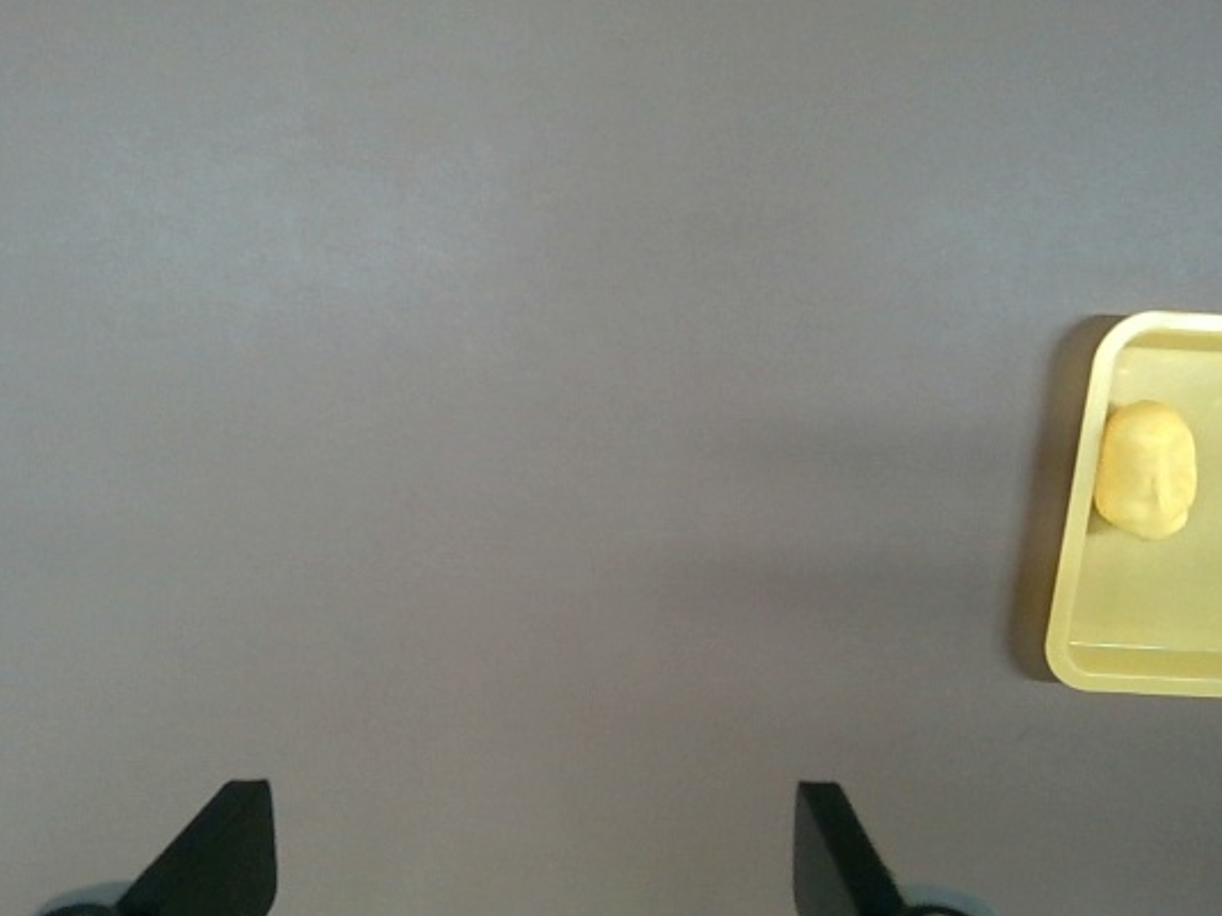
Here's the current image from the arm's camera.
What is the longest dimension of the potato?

9 cm.

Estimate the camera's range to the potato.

58 cm.

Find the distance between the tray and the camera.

63 cm.

